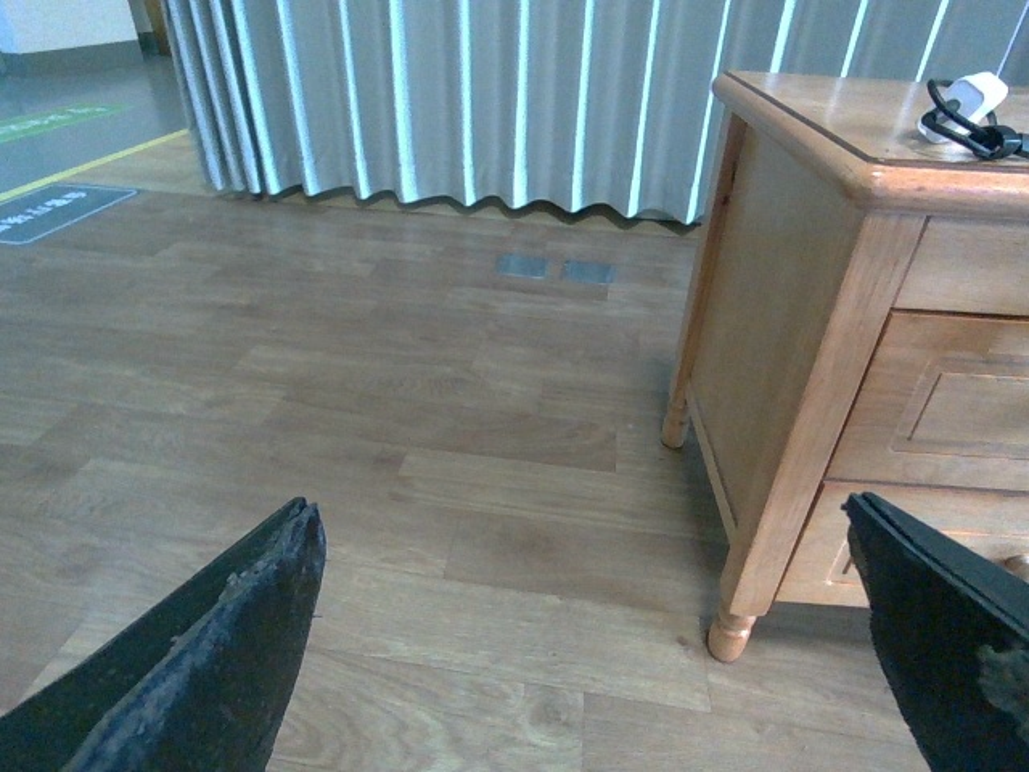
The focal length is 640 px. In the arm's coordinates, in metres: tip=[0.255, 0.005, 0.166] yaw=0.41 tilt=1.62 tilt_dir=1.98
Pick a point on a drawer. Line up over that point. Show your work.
Drawer: pixel (970, 266)
Where the gripper would land: below the image
Gap right in the image ~ 0.280 m
Gap up in the image ~ 0.311 m
Image right, in the arm's axes = (cos(yaw), sin(yaw)) = (cos(0.41), sin(0.41)) = (0.917, 0.399)
Image up, in the arm's axes = (-sin(yaw), cos(yaw)) = (-0.399, 0.917)
Move = gap right * image right + gap up * image up = 0.280 * (0.917, 0.399) + 0.311 * (-0.399, 0.917) = (0.133, 0.397) m
Target = tip + move = (0.255, 0.005) + (0.133, 0.397) = (0.388, 0.402) m
Distance to move = sqrt(0.133**2 + 0.397**2) = 0.419 m
Lined up before moving (within 0.02 m)? 0.419 >= 0.02, so no
